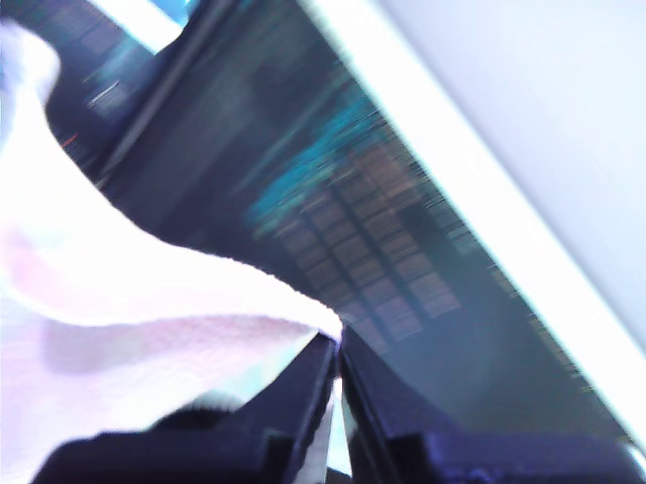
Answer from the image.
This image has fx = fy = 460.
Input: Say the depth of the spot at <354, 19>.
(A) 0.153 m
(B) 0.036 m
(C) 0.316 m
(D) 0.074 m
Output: (C)
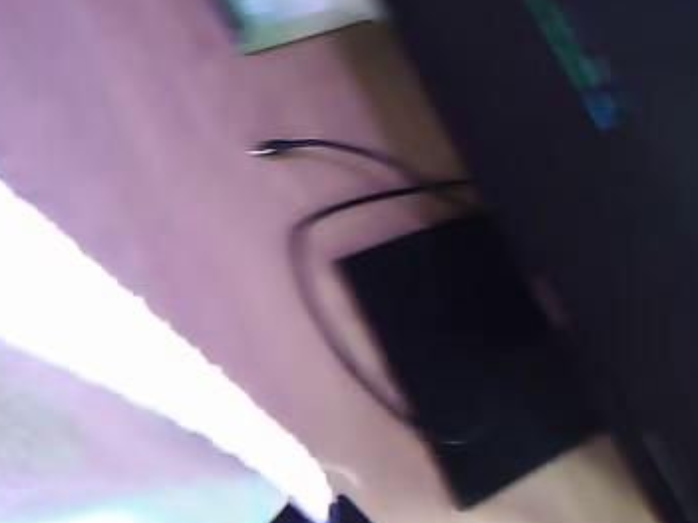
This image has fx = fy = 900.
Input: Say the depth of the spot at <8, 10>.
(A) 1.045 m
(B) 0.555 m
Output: (B)
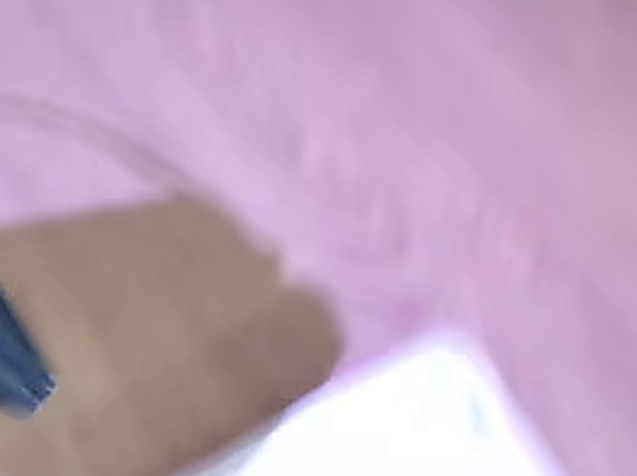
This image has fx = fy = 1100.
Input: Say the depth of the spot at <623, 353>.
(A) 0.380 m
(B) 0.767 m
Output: (A)
